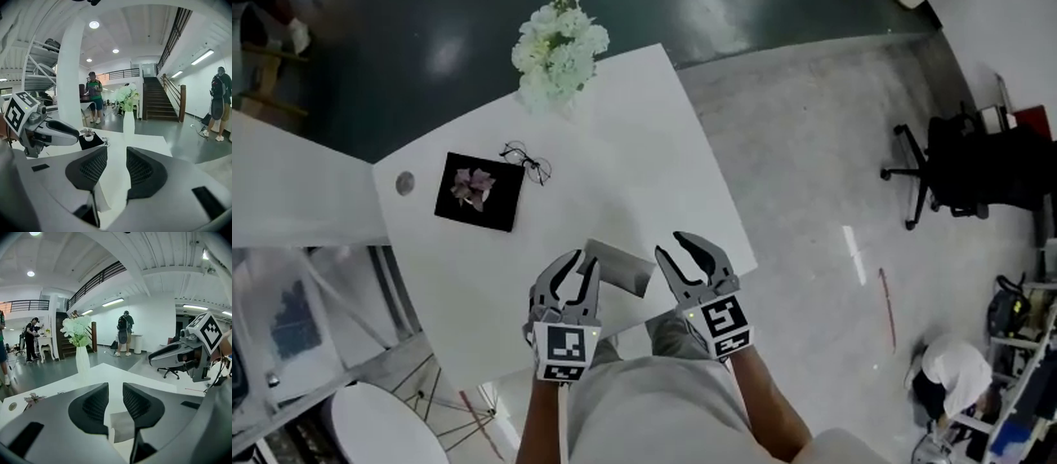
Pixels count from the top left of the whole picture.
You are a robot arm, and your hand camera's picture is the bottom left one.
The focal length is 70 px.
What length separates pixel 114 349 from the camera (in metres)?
3.351

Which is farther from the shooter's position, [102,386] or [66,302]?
[66,302]

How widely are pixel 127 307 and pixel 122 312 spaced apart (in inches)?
13.10

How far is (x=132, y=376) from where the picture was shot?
1.466ft

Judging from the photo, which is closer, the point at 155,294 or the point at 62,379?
the point at 62,379

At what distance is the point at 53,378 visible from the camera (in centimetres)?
98.4

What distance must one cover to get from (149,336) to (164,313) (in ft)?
3.596

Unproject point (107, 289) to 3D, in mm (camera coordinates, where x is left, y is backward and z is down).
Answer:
(303, -2107, -2191)

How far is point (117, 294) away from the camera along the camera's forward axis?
2.573m

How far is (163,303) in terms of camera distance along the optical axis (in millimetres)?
2066

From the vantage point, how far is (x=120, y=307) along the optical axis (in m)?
3.102

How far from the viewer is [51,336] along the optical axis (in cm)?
163.6

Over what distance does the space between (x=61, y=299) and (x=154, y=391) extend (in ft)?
22.419

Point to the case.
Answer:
[122, 424]

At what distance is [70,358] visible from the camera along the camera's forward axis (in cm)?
198.7

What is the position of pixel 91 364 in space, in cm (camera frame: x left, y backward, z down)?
(62.3, -167.3, 43.9)

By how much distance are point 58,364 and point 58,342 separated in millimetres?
692

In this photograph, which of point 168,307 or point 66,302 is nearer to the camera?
point 168,307
